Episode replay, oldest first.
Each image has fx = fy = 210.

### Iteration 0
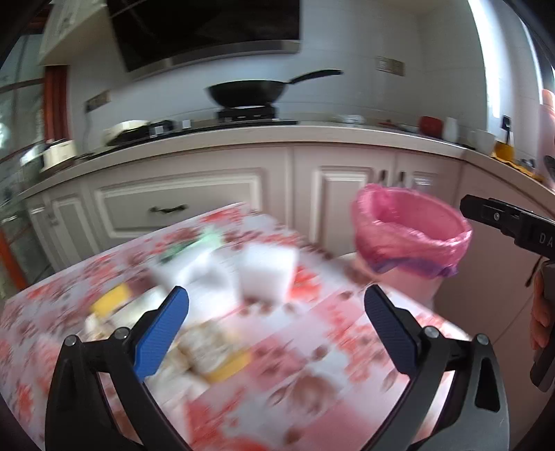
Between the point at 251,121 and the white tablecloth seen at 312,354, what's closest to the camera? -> white tablecloth seen at 312,354

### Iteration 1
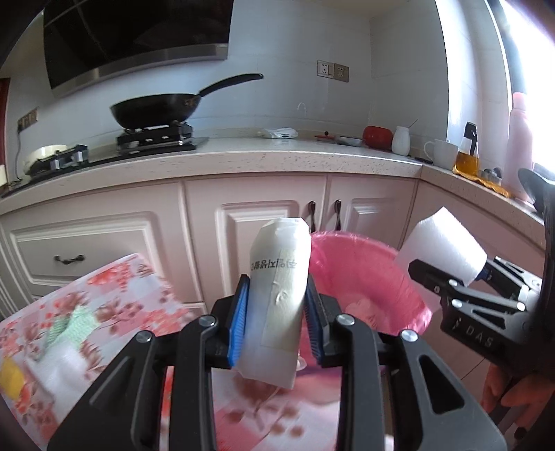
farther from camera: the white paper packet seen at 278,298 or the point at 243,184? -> point at 243,184
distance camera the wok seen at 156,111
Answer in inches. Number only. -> 17.4

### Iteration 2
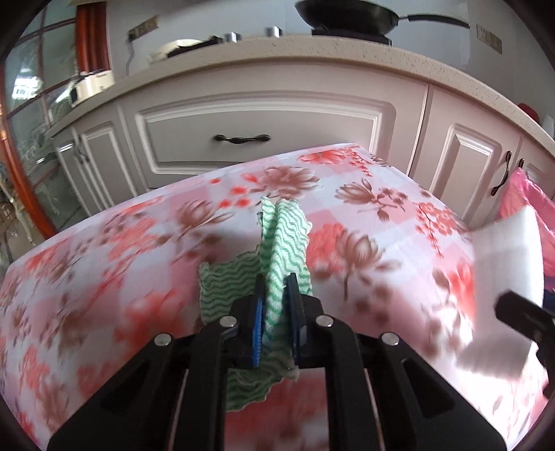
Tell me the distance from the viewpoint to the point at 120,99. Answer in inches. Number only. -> 15.1
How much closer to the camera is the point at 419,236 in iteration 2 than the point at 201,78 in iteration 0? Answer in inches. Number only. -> 25.2
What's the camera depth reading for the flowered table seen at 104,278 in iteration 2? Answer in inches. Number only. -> 6.4
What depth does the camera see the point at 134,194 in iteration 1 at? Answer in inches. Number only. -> 13.6
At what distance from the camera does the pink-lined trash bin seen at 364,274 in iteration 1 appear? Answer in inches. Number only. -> 14.2
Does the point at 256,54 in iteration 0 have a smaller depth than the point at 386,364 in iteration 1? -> no
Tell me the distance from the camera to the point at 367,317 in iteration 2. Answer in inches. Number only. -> 5.3
